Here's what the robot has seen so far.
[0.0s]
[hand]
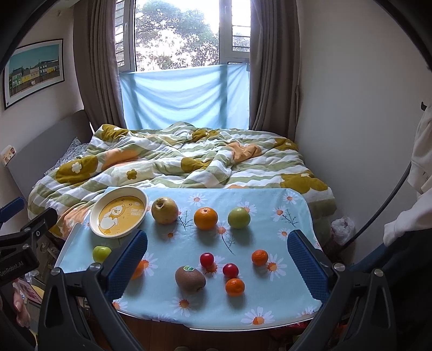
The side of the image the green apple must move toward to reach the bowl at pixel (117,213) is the left.
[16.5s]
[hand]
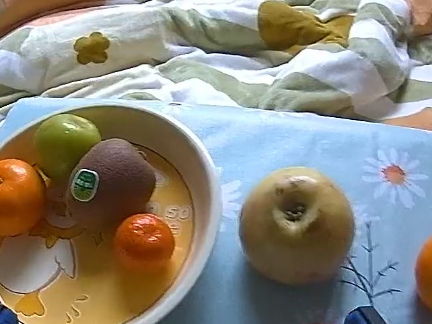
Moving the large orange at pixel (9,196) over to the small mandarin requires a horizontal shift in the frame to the right.
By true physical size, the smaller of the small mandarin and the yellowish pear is the small mandarin.
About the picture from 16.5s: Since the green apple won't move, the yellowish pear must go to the left in the image to meet it.
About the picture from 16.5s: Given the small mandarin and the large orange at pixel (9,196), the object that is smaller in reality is the small mandarin.
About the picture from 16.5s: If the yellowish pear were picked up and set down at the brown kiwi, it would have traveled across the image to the left.
